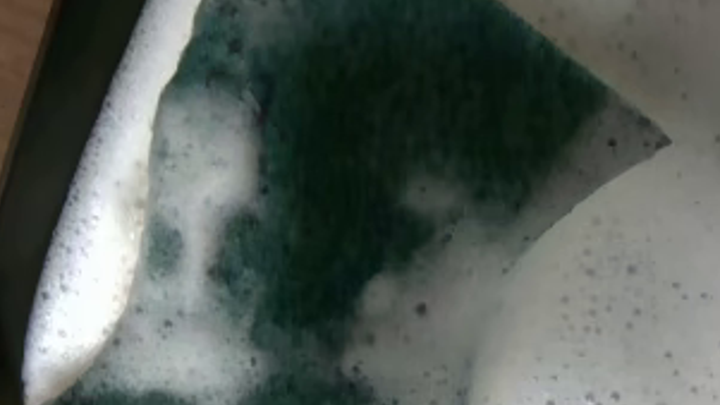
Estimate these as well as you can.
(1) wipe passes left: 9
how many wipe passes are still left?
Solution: There are 9 wipe passes left.
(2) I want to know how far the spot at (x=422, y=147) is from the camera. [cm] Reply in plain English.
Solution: The z-distance from the camera to the spot at (x=422, y=147) is 13.5 cm.
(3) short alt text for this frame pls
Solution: Dark green surface partly covered in white foam
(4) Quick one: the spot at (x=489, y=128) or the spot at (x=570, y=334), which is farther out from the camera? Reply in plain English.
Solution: Comparing the spot at (x=570, y=334) with the spot at (x=489, y=128), the object at greater depth is the spot at (x=570, y=334).
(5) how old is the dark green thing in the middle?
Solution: Can't tell its age from the photo.
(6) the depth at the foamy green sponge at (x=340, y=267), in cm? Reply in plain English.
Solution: From the lens, the foamy green sponge at (x=340, y=267) is about 14.0 cm away.
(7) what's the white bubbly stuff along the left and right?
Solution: soapy foam
